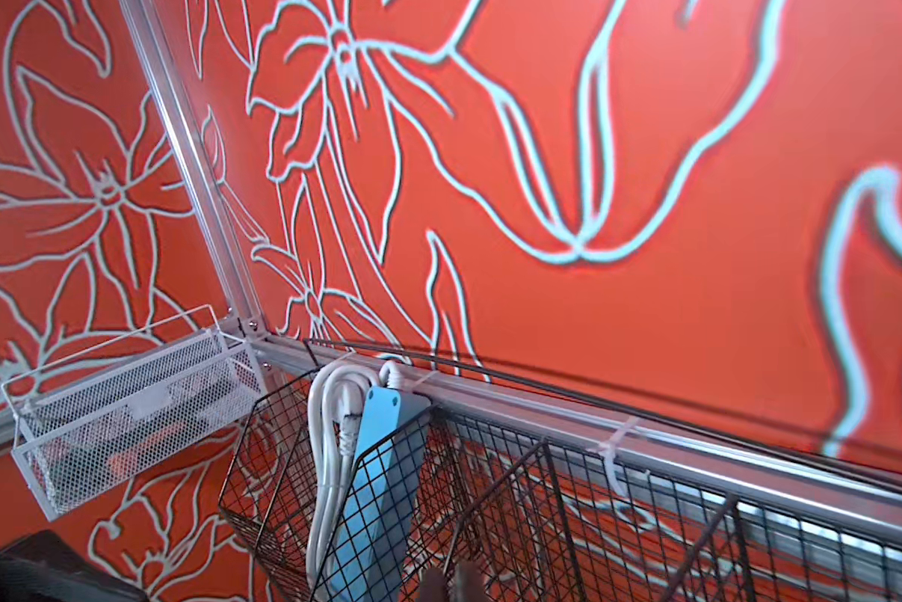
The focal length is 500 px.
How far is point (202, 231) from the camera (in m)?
0.75
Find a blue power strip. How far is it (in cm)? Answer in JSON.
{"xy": [371, 543], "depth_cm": 35.4}
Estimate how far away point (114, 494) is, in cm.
69.5
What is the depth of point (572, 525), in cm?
37.9
